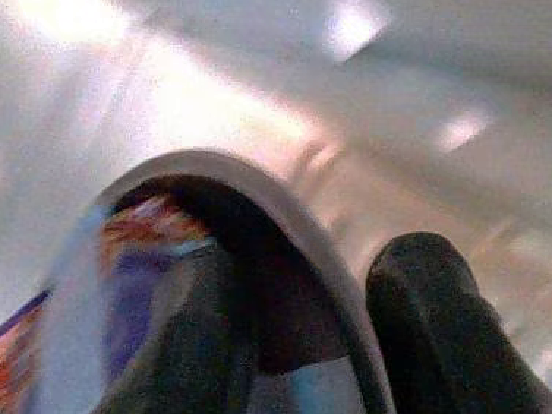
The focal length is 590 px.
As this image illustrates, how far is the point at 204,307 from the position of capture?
0.077 metres

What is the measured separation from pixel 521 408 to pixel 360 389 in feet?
0.092

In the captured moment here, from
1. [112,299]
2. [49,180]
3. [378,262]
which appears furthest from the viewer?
[49,180]

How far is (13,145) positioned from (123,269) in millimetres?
150

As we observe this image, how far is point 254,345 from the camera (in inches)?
3.49

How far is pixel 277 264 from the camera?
100mm

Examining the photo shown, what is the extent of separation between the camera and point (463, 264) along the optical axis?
3.43 inches

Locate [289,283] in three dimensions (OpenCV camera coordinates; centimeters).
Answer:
(0.2, 1.3, 9.7)

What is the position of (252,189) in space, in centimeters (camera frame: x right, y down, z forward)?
(-0.4, -0.3, 11.2)

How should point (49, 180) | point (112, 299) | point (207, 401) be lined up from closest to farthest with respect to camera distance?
point (207, 401) < point (112, 299) < point (49, 180)

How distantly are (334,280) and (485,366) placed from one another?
3.3cm

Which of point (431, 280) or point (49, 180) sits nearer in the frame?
point (431, 280)

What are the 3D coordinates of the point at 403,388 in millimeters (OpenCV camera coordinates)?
(17, 24, 75)

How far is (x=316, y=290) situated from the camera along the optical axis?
0.094 metres

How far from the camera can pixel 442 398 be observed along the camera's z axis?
2.53 inches

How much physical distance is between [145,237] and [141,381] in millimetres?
63

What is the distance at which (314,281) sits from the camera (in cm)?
9.4

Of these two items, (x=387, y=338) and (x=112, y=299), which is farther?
(x=112, y=299)

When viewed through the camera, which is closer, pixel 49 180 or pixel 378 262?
pixel 378 262

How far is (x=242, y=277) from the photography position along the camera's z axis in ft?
0.307

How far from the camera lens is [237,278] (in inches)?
3.61

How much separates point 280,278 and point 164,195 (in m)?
0.042
